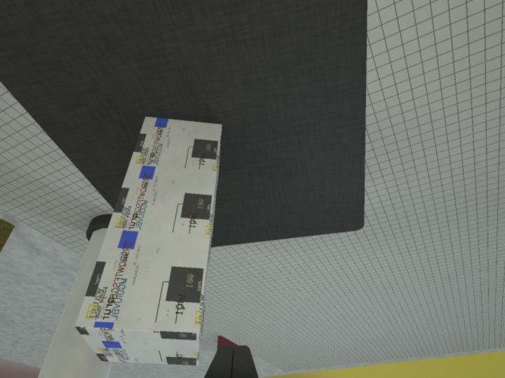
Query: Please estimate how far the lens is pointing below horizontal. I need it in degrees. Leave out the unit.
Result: 40
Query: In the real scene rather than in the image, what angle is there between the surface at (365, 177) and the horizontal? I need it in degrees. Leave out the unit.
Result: 3
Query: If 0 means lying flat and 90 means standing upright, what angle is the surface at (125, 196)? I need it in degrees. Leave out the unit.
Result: 90
